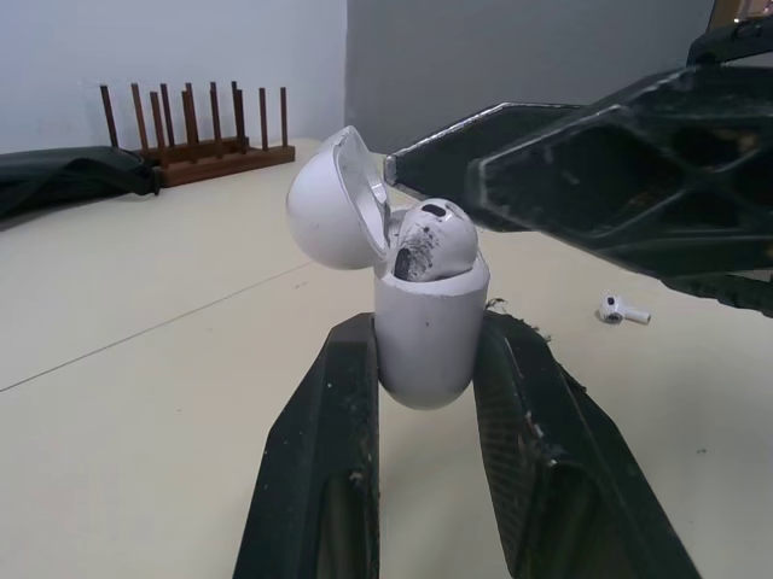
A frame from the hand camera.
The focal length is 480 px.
Which is at a greater distance from the camera, the white earbud at x=612, y=310 or the lid? Tell me briefly.
=> It would be the white earbud.
How wide is the lid from the gripper's point of view? (in cm) Tell me briefly.
=> About 1.8 centimeters.
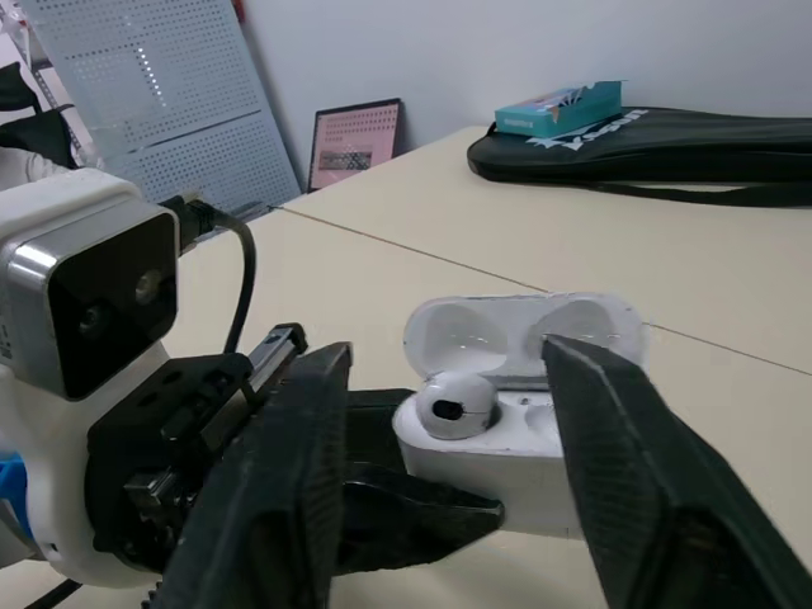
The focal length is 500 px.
How wide is the earbud from the gripper's point of view? (in cm) Tell me briefly.
=> About 1.7 centimeters.
